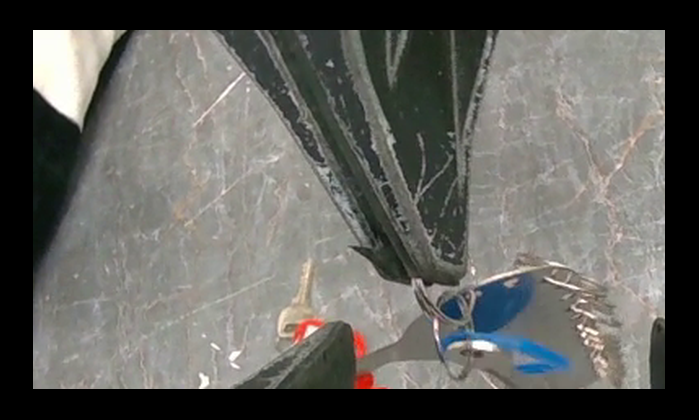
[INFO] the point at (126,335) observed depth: 51.3 centimetres.
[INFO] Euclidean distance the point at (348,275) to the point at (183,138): 20.3 centimetres.
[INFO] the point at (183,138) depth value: 58.2 centimetres.
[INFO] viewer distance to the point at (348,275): 45.0 centimetres.
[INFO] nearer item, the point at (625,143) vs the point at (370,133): The point at (370,133).
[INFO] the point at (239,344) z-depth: 46.5 centimetres.
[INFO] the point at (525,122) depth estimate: 44.2 centimetres.
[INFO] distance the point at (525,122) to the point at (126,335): 30.3 centimetres.
